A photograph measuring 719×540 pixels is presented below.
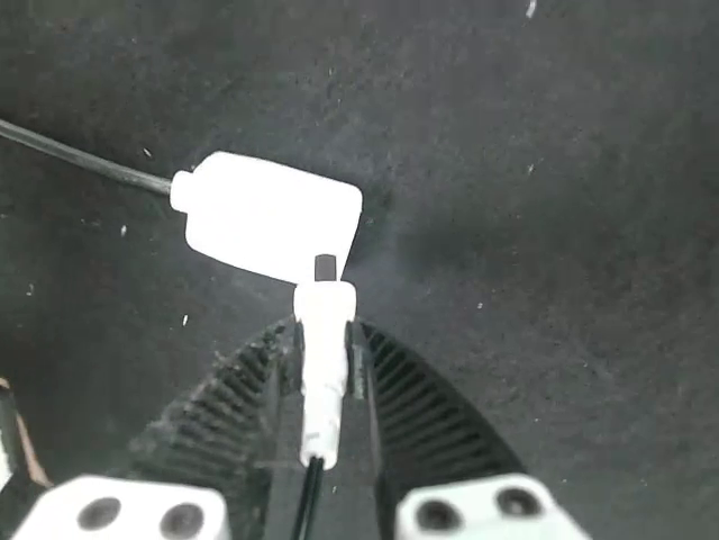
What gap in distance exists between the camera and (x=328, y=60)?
14.3cm

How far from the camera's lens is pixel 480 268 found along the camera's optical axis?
0.17 metres

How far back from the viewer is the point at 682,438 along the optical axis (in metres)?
0.20

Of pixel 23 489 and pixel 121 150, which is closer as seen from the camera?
pixel 121 150

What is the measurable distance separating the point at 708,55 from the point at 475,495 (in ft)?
0.44

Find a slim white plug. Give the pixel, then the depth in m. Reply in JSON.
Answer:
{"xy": [324, 359], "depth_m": 0.125}

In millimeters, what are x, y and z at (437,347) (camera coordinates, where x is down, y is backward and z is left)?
(31, -188, -31)

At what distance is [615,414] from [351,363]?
0.13 m

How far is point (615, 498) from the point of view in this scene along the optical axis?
8.71 inches

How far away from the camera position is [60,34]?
0.469 ft

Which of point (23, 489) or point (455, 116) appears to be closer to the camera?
point (455, 116)

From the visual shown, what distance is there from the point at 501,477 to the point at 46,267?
167mm

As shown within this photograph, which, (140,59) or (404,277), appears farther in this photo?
(404,277)

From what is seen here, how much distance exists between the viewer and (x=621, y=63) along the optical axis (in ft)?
0.46

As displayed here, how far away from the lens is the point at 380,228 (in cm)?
16.7

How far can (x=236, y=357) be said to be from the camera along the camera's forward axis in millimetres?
112

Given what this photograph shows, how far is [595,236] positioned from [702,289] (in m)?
0.04

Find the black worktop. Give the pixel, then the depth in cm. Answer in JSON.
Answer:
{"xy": [538, 135], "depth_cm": 15.1}

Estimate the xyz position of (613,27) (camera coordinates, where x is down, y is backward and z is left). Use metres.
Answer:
(-0.063, -0.137, -0.070)

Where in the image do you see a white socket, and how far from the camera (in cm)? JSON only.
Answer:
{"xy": [267, 215], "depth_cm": 14.8}

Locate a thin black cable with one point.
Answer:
(78, 155)
